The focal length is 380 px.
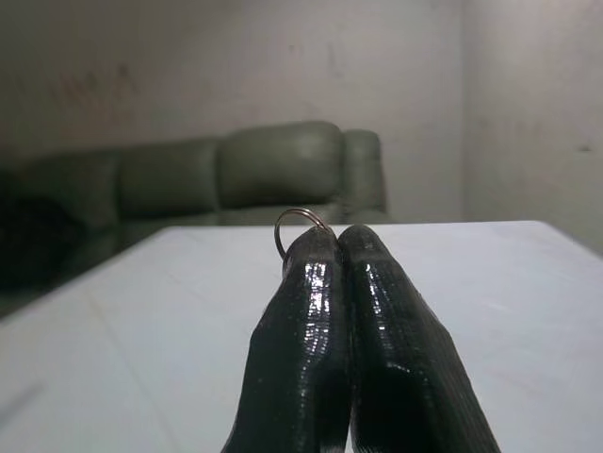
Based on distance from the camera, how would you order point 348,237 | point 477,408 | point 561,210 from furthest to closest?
point 561,210 → point 348,237 → point 477,408

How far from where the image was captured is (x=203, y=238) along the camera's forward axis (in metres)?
0.856

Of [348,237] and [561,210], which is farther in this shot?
[561,210]

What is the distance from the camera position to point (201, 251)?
0.799 meters

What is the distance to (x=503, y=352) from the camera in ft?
1.126

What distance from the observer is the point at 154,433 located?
0.288 m

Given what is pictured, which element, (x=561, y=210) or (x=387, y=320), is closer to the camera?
(x=387, y=320)

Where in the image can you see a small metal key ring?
(300, 220)

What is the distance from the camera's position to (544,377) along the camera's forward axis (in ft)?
1.013

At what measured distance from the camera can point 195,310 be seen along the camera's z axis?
1.549ft

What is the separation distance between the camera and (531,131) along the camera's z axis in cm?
94.4

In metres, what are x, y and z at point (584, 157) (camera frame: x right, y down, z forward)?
(0.561, -0.123, 0.776)

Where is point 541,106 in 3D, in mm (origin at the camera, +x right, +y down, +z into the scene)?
(550, -260, 898)

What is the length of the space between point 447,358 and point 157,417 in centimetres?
31.0

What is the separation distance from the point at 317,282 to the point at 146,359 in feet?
1.232

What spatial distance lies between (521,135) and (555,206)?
23.5cm

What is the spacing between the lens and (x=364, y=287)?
2.80 inches

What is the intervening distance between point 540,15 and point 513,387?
0.908m
